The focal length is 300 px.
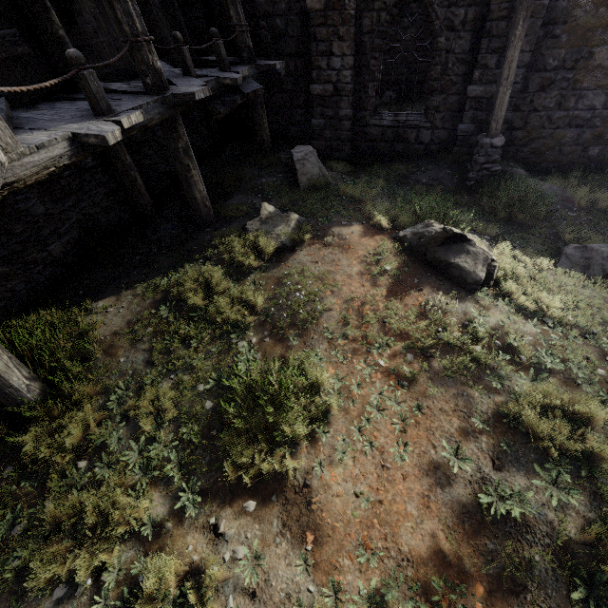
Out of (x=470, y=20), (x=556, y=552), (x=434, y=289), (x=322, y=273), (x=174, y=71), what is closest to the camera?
(x=556, y=552)

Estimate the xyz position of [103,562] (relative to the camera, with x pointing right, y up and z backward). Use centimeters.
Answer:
(-200, -258, -303)

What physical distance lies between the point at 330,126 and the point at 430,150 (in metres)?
3.53

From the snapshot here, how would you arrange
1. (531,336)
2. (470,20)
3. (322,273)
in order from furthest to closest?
1. (470,20)
2. (322,273)
3. (531,336)

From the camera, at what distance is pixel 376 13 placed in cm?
846

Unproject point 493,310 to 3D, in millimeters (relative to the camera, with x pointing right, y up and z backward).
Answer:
(2823, -92, -4527)

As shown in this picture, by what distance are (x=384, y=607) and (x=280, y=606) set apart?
91 cm

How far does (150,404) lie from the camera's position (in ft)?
13.8

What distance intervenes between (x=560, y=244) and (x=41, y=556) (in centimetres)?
967

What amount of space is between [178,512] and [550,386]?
444cm

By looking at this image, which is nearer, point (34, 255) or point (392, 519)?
point (392, 519)

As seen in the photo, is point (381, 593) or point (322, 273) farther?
point (322, 273)

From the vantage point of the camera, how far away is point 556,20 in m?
7.73

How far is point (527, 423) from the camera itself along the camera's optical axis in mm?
3312

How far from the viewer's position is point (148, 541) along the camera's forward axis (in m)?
3.16

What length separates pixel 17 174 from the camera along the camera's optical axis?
3.47 metres

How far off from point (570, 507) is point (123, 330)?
6.18 meters

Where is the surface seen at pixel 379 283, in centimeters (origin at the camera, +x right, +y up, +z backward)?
(128, 35, -516)

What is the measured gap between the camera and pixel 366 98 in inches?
387

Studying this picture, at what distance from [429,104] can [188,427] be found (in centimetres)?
1109

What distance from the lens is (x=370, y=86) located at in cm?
961

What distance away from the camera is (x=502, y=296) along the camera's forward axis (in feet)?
15.7

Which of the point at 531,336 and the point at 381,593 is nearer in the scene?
the point at 381,593
